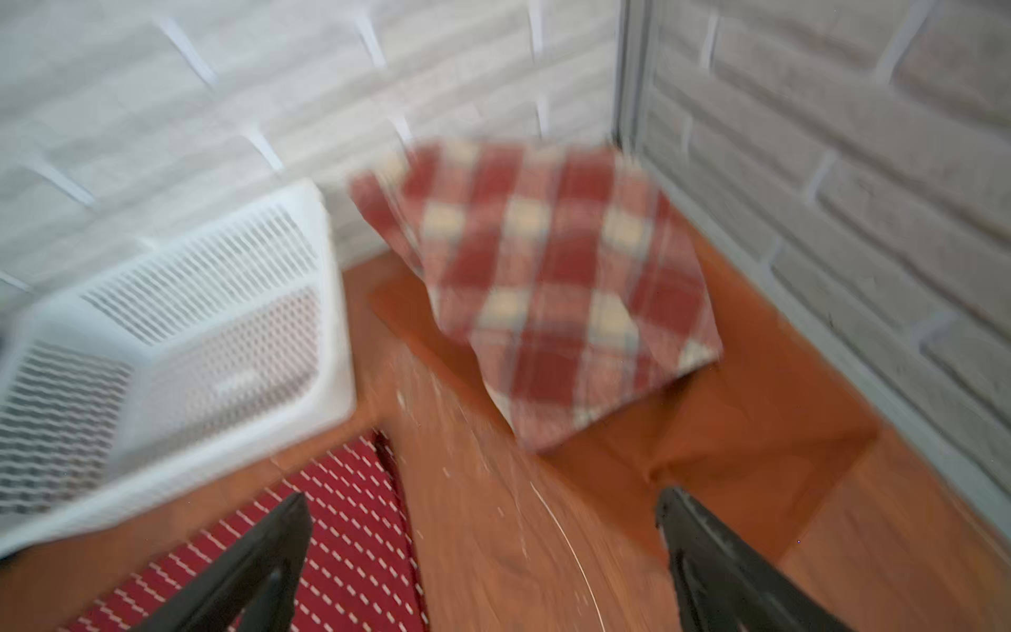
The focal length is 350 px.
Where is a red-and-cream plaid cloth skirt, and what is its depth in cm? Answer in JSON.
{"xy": [546, 274], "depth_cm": 32.2}
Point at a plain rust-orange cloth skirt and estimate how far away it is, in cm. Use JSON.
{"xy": [739, 433], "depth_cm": 26.5}
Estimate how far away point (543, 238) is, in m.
0.34
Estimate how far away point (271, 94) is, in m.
0.33
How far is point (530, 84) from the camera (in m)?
0.41
